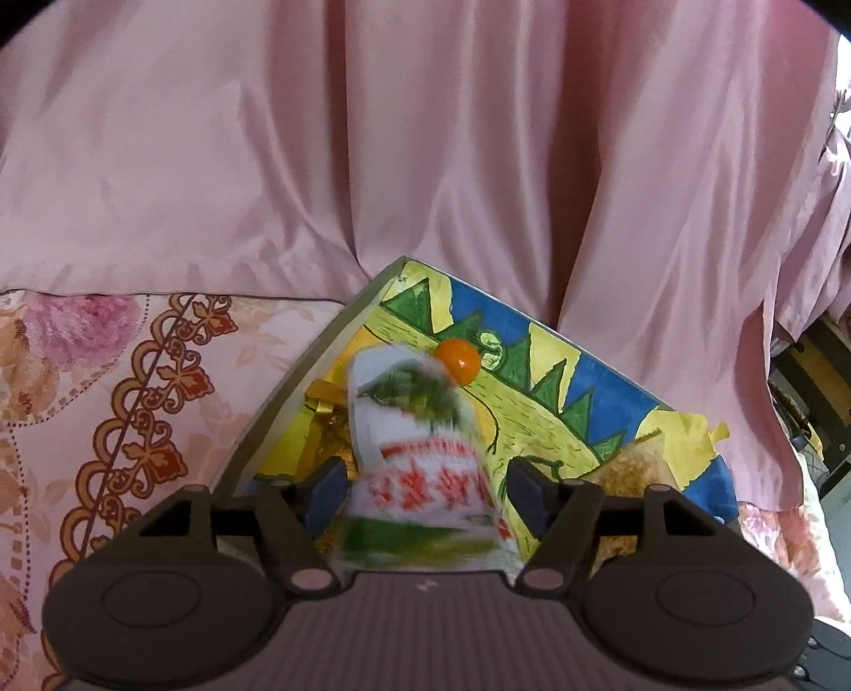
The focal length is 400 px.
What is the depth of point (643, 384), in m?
0.41
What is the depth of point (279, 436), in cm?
18.2
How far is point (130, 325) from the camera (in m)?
0.18
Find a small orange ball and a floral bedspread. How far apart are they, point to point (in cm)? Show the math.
Small orange ball: pixel (459, 356), depth ≈ 26.3 cm
Floral bedspread: pixel (128, 399), depth ≈ 15.5 cm
Difference across the image ≈ 17.2 cm
Depth difference = 26.3 − 15.5 = 10.8 cm
Distance = √(difference across the image² + depth difference²) = √(17.2² + 10.8²) = 20.3 cm
